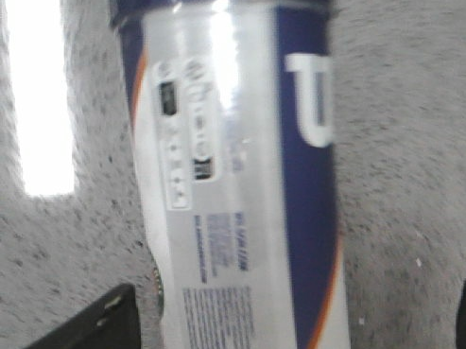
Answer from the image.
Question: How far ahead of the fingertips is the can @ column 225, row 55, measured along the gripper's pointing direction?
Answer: 11 mm

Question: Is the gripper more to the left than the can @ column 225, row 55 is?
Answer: no

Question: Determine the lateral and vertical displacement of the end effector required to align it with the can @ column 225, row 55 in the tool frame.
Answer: left by 20 mm and up by 62 mm

